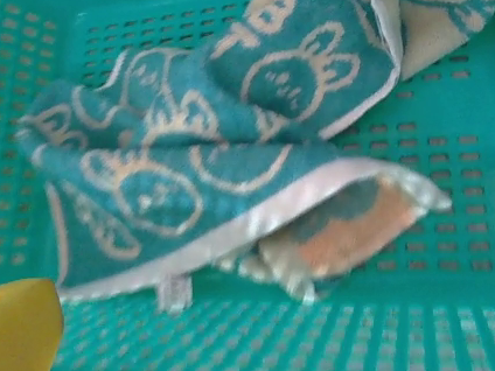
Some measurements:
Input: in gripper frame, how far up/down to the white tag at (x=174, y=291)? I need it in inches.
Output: 4.2 in down.
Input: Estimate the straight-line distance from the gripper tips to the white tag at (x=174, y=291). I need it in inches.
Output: About 6.4 in.
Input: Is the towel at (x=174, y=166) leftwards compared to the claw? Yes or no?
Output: Yes.
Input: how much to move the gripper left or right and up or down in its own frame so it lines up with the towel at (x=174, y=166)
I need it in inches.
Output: 2.1 in left; 1.7 in down.
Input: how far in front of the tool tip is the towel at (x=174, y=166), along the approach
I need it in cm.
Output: About 12.6 cm.
